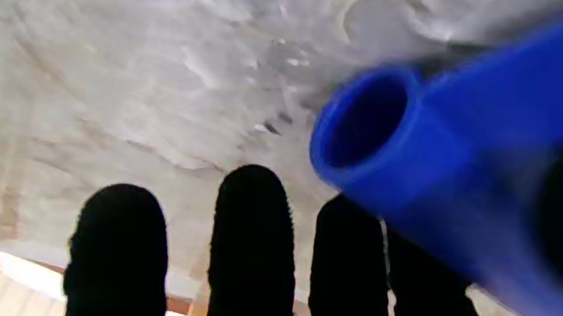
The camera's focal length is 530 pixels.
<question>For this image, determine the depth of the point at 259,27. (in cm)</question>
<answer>Estimated at 10.5 cm.</answer>
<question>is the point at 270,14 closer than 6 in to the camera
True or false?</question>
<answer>true</answer>
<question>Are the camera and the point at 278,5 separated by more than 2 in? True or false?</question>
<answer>true</answer>
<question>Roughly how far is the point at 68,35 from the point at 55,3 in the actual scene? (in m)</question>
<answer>Best guess: 0.010 m.</answer>
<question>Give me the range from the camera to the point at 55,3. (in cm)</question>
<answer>Close to 11.7 cm.</answer>
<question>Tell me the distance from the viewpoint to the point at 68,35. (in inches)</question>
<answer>It's roughly 5.0 in from the lens.</answer>
